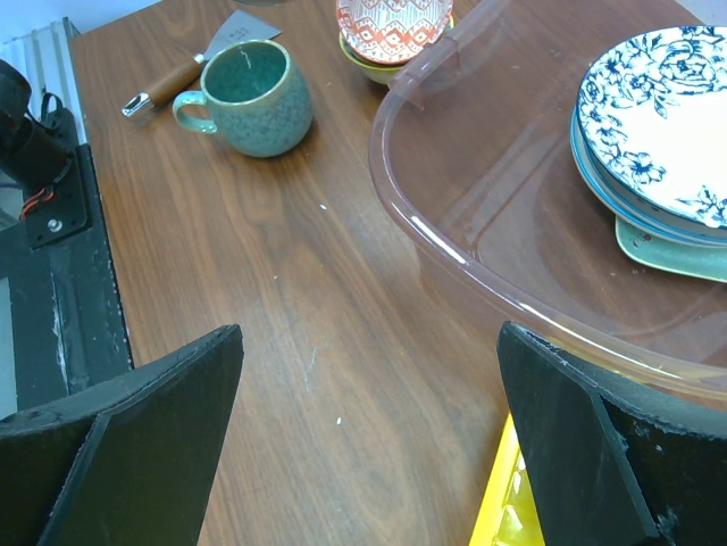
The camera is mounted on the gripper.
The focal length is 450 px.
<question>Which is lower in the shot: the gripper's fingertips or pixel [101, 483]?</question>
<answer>pixel [101, 483]</answer>
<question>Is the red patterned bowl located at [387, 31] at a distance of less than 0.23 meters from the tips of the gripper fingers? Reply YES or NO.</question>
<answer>NO</answer>
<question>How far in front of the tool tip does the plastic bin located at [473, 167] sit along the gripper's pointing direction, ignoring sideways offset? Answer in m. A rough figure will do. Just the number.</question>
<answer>0.30</answer>
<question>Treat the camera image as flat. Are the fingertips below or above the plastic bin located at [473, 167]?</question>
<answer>below</answer>
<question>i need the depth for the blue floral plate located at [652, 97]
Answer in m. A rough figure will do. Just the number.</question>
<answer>0.38</answer>
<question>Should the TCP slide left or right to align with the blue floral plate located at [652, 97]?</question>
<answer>right</answer>
